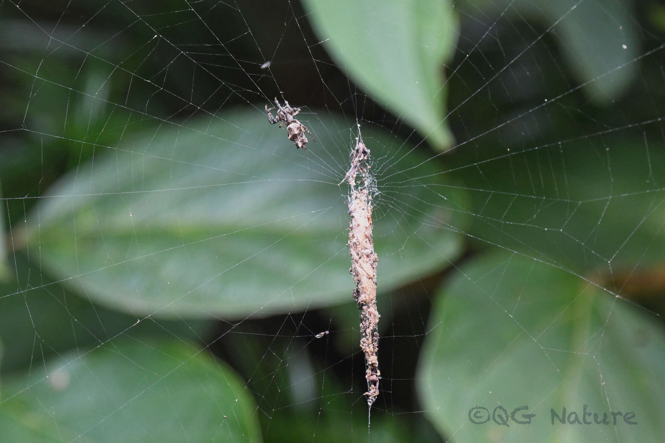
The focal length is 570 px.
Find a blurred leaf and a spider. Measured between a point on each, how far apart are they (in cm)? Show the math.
Blurred leaf: pixel (237, 219), depth ~ 10.3 cm
Spider: pixel (291, 123), depth ~ 10.1 cm
Gap across the image ~ 2.0 cm
Depth gap = 10.3 - 10.1 = 0.2 cm
Distance = sqrt(gap across the image**2 + depth gap**2) = sqrt(2.0**2 + 0.2**2) = 2.0 cm
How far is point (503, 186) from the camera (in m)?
0.120
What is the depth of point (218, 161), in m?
0.107
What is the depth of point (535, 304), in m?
0.107
